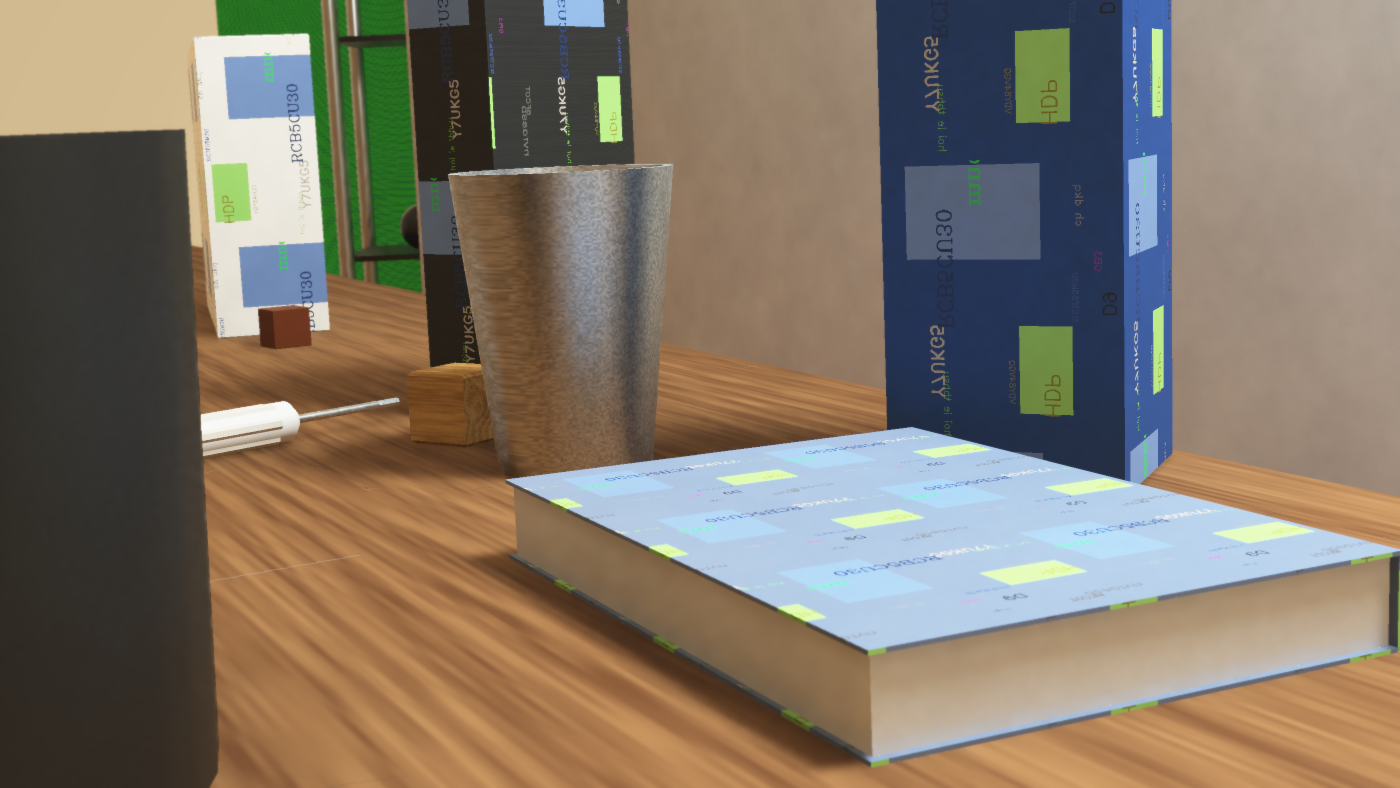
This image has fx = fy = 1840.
The box @ (257,179) — depth? No need to be exact. Answer in a sentence. Answer: As far as I can tell, the box @ (257,179) is 40 in from the camera.
Of the two, the spot at (82,140) and the block @ (284,327), which is closest to the camera? Answer in a sentence. Answer: The spot at (82,140) and the block @ (284,327) differ in depth, and the closer of them is the spot at (82,140).
is the camera less than 30 in away from the cup @ (567,308) Answer: yes
Estimate how far from the lens the screwdriver @ (265,425) is. No need to be exact. Answer in a sentence. Answer: The estimated depth of the screwdriver @ (265,425) from the camera is 26 in.
As seen in the photo, which lies farther from the camera: the spot at (769,212) or the spot at (1086,314)? Answer in a sentence. Answer: Of the two, the spot at (769,212) and the spot at (1086,314), the farther is the spot at (769,212).
